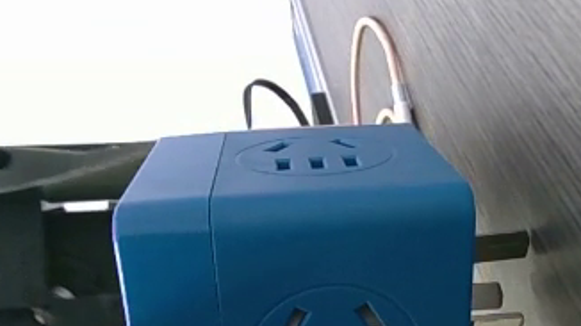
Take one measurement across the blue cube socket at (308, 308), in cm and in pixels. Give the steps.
True size ≈ 5.7 cm
Edge pixels: (129, 321), (469, 297)
Size in pixels = √((469 - 129)² + (321 - 297)²) = 341 px
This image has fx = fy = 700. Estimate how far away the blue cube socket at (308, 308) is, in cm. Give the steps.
Distance = focal length · true size / size in pixels = 700 · 5.7 / 341 = 11.7 cm
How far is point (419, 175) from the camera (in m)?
0.119
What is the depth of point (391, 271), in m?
0.115
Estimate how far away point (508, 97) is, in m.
0.148
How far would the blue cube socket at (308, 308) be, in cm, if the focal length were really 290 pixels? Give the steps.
Distance = focal length · true size / size in pixels = 290 · 5.7 / 341 = 4.8 cm
